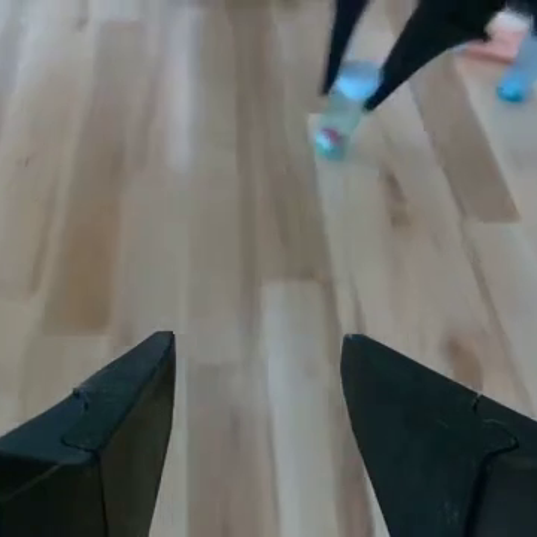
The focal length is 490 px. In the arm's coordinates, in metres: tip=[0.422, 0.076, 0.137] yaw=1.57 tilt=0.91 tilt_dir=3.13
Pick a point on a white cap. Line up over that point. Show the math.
White cap: at (358, 79)
Spot straight below the gripper: (243, 472)
Gap right in the image ≈ 0.071 m
Gap up in the image ≈ 0.210 m
Image right, in the arm's axes = (cos(yaw), sin(yaw)) = (cos(1.57), sin(1.57)) = (0.001, 1.000)
Image up, in the arm's axes = (-sin(yaw), cos(yaw)) = (-1.000, 0.001)
Move = gap right * image right + gap up * image up = 0.071 * (0.001, 1.000) + 0.210 * (-1.000, 0.001) = (-0.210, 0.071) m
Target = tip + move = (0.422, 0.076) + (-0.210, 0.071) = (0.212, 0.147) m
Distance to move = sqrt((-0.210)^2 + 0.071^2) = 0.222 m
Lined up to begin with (within 0.02 m)? 0.222 >= 0.02, so no
